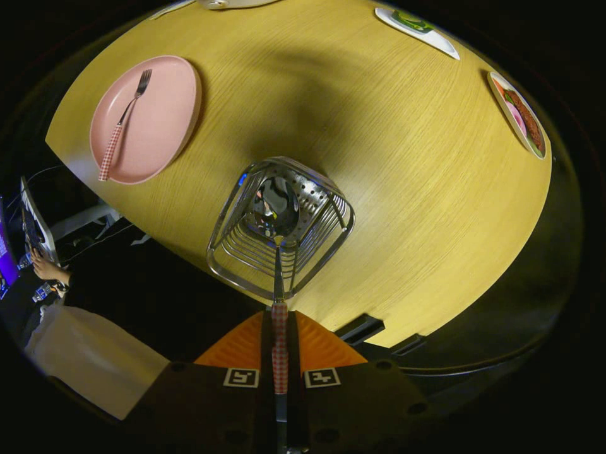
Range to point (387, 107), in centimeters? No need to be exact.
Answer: about 17 centimeters
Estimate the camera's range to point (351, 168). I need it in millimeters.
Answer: about 206 millimeters
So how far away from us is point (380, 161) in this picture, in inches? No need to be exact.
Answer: about 8 inches
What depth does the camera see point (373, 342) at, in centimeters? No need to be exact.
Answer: about 34 centimeters
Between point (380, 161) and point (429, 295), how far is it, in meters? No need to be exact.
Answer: about 0.26 meters
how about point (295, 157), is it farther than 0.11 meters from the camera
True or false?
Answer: true
